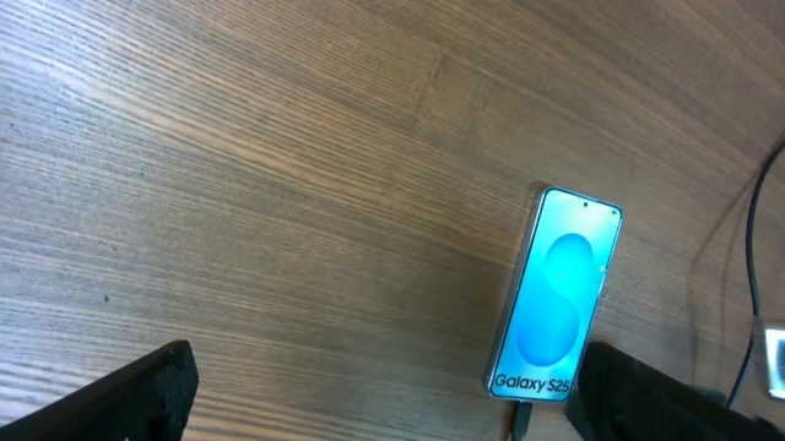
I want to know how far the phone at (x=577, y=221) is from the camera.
Roughly 266 mm from the viewpoint.
